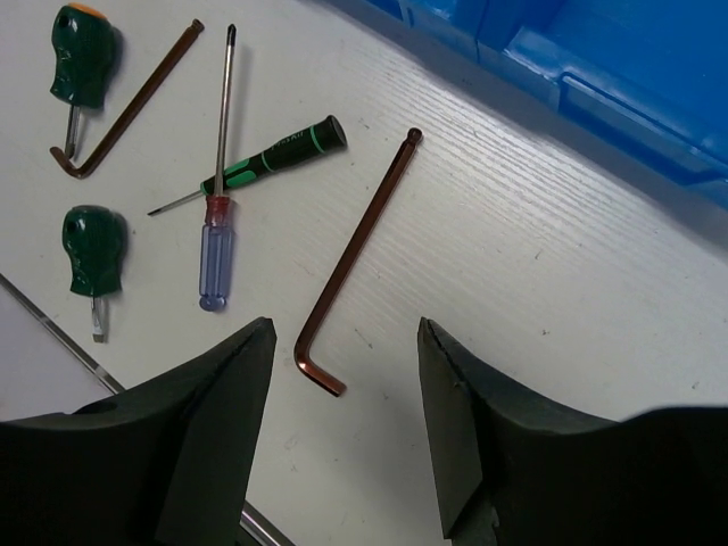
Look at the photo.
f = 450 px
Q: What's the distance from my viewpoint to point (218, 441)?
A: approx. 9.4 centimeters
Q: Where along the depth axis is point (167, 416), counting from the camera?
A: approx. 7.1 centimeters
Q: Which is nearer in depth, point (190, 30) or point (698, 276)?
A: point (698, 276)
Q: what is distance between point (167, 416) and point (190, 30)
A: approx. 28.7 centimeters
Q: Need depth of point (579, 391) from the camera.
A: approx. 23.5 centimeters
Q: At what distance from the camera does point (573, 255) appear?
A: approx. 23.1 centimeters
